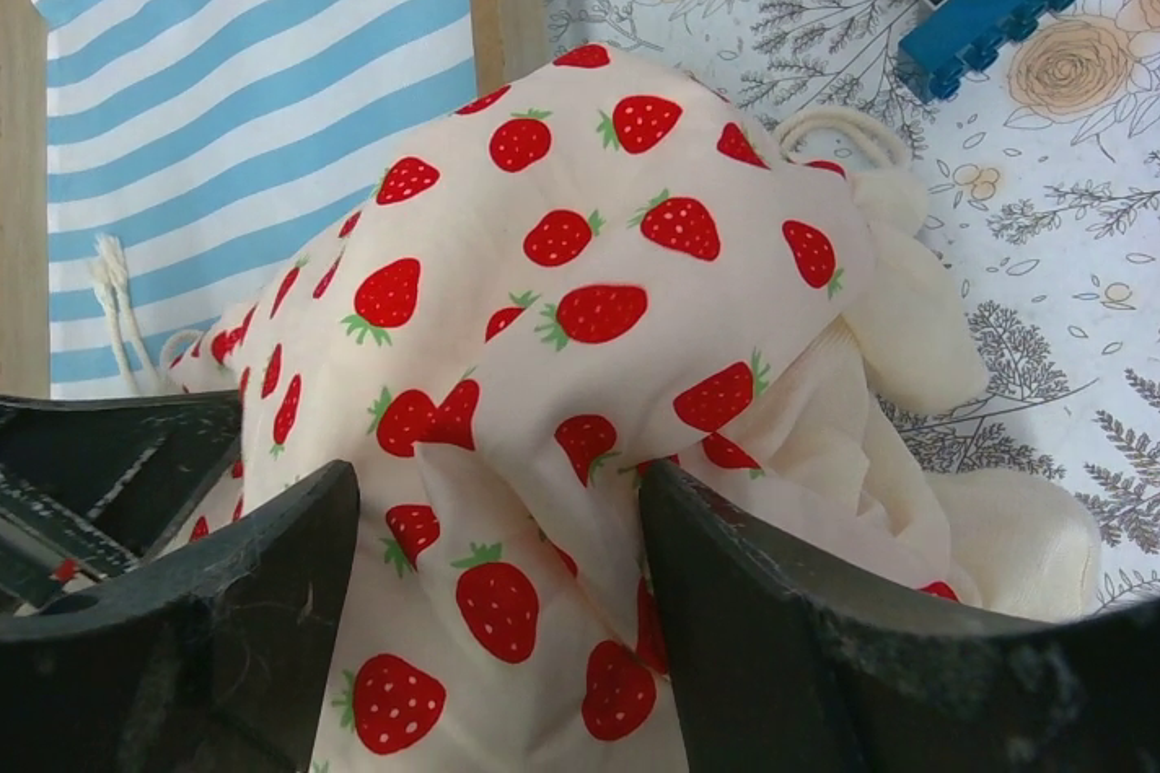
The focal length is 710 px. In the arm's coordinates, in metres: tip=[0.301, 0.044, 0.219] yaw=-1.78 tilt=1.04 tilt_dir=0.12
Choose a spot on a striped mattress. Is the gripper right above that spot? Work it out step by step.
Striped mattress: pixel (238, 97)
Going straight down, the gripper lands at: (498, 476)
Offset right in the picture ≈ -0.230 m
Offset up in the picture ≈ 0.197 m
Picture right, in the arm's axes = (cos(yaw), sin(yaw)) = (cos(-1.78), sin(-1.78)) = (-0.208, -0.978)
Picture up, in the arm's axes = (-sin(yaw), cos(yaw)) = (0.978, -0.208)
Move = offset right × picture right + offset up × picture up = -0.230 × (-0.208, -0.978) + 0.197 × (0.978, -0.208) = (0.241, 0.184) m
New position = tip + move = (0.301, 0.044) + (0.241, 0.184) = (0.542, 0.228) m
Length of the move = √(0.241² + 0.184²) = 0.303 m
Lined up (within 0.02 m)? 0.303 ≥ 0.02, so no
